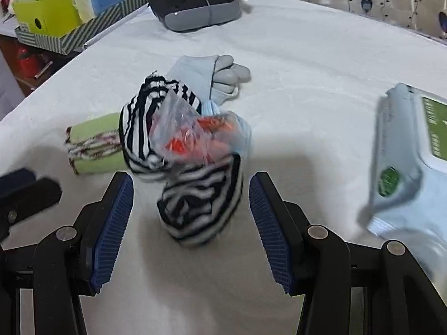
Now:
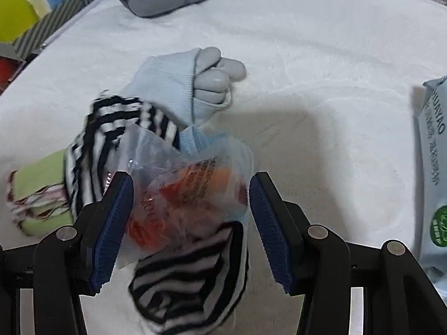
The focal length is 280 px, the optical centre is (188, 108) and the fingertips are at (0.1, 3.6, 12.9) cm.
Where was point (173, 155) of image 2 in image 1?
[197, 115]
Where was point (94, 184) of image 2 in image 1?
[145, 124]
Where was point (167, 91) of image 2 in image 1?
[194, 79]
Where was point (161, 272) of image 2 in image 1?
[183, 186]
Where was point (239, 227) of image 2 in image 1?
[238, 158]
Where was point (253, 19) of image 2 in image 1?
[261, 40]
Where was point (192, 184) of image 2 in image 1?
[210, 123]
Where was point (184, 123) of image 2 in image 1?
[205, 100]
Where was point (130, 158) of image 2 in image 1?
[170, 112]
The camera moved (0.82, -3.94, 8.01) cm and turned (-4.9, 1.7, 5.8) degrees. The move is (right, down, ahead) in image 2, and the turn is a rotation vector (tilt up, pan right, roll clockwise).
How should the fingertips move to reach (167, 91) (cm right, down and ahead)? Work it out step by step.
Same point in image 1: (194, 79)
Lens distortion: small
Without the rotation = (194, 79) rotated by (4.9, -1.7, -5.8) degrees = (182, 55)
Shift in y = 55 − 91 = -36 px
Pixels from centre = 55 − 108 = -53 px
Depth = (focal length × move down − pixels from centre × move ahead) ÷ shift = (280 × (-3.94) − (-53) × 8.01) ÷ (-36) = (-1103.2 − (-424.53)) ÷ (-36) = -678.67 ÷ (-36) = 18.9 cm
Right of the camera = (x − centre x) × depth ÷ focal length = (167 − 188) × 18.9 ÷ 280 = -1.4 cm
Down from the camera = (y − centre y) × depth ÷ focal length = (91 − 108) × 18.9 ÷ 280 = -1.1 cm
From the fingertips = (right, down, depth) − fingertips = (-1.4, -1.1, 18.9) − (0.1, 3.6, 12.9) = (-1.5, -4.7, 6.0) cm
Is that point where the fingertips would close? no
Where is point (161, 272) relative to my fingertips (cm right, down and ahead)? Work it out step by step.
Same point in image 1: (183, 186)
Lens distortion: too large to triangulate
Estimated depth ≈ 11.4 cm
Right of the camera ≈ -1.3 cm
Down from the camera ≈ 7.6 cm
From the fingertips = (right, down, depth) − fingertips = (-1.3, 7.6, 11.4) − (0.1, 3.6, 12.9) = (-1.4, 4.0, -1.5) cm
Is that point where the fingertips would close? no
